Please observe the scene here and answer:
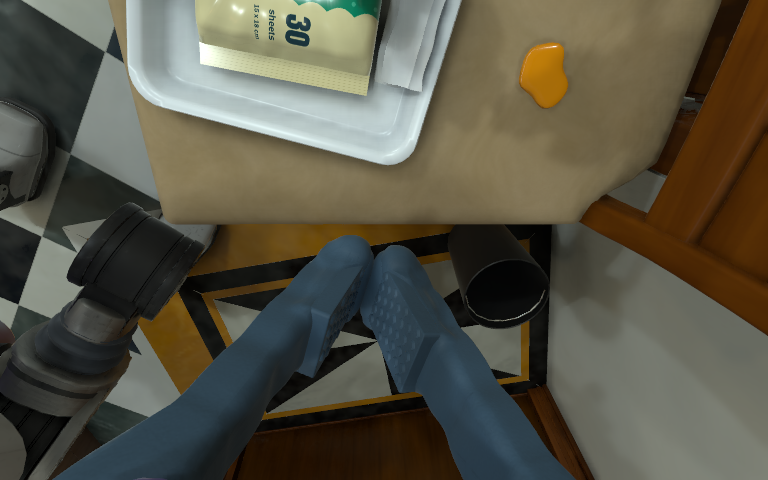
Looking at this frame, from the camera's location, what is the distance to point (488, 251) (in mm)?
692

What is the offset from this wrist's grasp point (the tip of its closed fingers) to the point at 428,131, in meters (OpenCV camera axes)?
(0.044, -0.103, 0.189)

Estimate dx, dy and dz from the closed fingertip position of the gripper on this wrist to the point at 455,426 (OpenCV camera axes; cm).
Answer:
(2.3, 3.1, -4.6)

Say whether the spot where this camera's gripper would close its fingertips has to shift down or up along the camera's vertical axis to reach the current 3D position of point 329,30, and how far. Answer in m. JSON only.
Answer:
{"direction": "up", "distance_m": 0.151}

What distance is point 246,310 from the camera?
945mm

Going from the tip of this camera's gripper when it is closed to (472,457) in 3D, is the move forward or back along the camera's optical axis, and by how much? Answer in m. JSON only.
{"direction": "back", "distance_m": 0.053}

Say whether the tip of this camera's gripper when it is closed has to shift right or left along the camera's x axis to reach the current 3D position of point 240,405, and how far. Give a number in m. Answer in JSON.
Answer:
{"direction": "left", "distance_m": 0.019}

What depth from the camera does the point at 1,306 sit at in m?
0.92

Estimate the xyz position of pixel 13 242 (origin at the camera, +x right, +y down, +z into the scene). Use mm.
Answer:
(-808, 5, 840)

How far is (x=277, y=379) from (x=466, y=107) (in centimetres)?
28.5

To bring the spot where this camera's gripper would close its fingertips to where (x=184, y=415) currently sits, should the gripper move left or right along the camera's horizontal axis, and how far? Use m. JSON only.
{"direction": "left", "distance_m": 0.026}

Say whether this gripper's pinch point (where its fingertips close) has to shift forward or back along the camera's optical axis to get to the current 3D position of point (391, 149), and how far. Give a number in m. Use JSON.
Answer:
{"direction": "forward", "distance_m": 0.177}

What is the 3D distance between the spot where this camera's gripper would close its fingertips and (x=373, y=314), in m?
0.02

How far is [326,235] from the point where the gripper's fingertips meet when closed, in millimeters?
733

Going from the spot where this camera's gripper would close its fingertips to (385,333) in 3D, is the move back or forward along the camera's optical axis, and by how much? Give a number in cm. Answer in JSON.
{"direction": "back", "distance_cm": 1.8}

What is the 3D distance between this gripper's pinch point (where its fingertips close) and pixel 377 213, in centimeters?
22.8

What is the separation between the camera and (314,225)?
0.84 metres

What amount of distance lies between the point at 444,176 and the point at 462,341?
25.9cm

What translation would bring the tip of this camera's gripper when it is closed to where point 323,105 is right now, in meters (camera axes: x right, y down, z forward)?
(-0.042, -0.120, 0.174)

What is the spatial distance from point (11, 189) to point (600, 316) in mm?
1105
